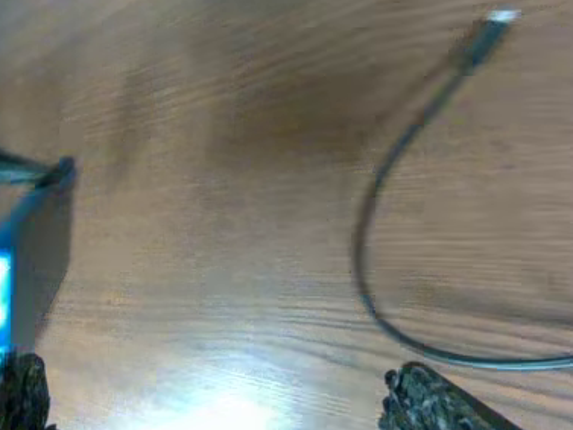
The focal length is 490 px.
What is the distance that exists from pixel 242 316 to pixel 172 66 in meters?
0.191

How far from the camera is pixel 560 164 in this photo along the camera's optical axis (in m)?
0.217

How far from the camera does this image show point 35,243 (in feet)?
0.633

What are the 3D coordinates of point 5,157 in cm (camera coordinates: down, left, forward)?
(-2.8, 13.7, 22.5)

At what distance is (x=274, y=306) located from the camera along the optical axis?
30.7 cm

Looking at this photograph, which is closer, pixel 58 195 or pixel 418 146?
pixel 58 195

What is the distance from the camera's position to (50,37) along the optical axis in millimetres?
477

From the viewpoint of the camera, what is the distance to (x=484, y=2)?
0.232 meters

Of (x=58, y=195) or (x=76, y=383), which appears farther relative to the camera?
(x=76, y=383)

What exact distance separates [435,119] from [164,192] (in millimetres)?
206

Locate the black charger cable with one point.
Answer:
(360, 251)

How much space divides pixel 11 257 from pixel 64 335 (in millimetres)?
344

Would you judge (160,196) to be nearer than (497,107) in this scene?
No

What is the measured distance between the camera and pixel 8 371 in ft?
0.253

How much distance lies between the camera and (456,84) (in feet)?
0.787

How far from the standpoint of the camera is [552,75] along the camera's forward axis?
217 mm

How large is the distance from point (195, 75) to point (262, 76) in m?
0.063

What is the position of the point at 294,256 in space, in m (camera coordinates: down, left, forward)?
(0.024, -0.003, 0.297)
